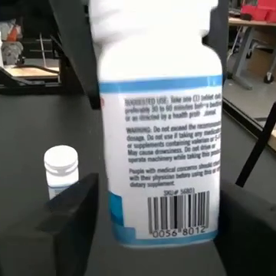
### What horizontal-and-vertical displacement aligns the gripper with the blue-banded label near [162, 153]? I need it in inches. A rough figure will do.
right by 0, then up by 1

